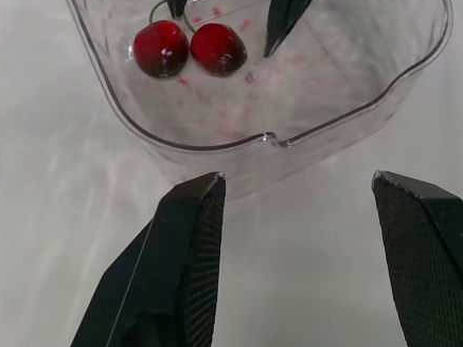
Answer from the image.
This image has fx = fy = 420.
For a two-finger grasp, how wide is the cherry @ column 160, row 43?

1.2in

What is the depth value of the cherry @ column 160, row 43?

9.5in

